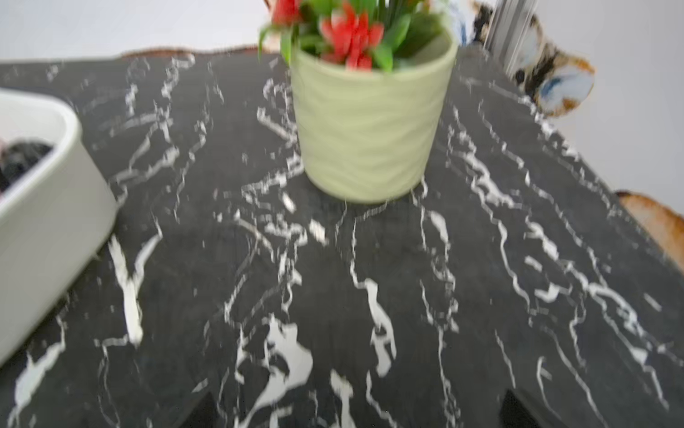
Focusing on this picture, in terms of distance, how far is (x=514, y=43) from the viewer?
1.319 feet

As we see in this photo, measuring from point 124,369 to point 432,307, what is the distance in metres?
0.168

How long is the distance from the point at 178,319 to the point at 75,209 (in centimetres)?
8.1

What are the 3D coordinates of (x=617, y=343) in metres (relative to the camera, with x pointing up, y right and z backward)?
(-0.069, 0.157, -0.160)

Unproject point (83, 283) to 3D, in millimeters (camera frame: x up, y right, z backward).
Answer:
(-40, -155, -193)

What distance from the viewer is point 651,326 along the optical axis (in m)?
0.165

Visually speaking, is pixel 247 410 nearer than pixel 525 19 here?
Yes

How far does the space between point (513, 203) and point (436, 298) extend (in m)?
0.106

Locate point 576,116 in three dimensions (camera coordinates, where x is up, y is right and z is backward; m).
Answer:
(0.100, 0.260, -0.325)

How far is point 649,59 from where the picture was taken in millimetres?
256

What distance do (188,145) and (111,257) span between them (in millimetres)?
110

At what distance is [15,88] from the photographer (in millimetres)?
342

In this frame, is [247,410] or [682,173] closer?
[247,410]

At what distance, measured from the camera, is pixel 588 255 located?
0.197 m

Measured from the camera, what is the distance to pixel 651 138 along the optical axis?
0.255 metres

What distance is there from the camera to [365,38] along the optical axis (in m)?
0.159

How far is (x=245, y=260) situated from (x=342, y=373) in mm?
91

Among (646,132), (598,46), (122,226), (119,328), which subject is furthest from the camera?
(598,46)

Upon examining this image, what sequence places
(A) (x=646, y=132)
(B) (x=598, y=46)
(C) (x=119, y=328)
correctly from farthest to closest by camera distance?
(B) (x=598, y=46), (A) (x=646, y=132), (C) (x=119, y=328)

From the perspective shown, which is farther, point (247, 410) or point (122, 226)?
point (122, 226)

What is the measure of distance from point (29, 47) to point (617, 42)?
66.2 cm

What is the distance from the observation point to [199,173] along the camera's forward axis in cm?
25.4

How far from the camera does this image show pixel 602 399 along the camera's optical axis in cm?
14.2
